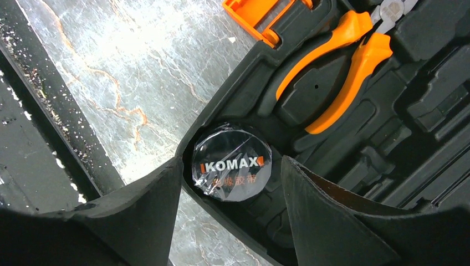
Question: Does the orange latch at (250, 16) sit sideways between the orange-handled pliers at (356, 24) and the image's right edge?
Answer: no

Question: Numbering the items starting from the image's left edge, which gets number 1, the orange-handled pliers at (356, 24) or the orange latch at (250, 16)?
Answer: the orange latch

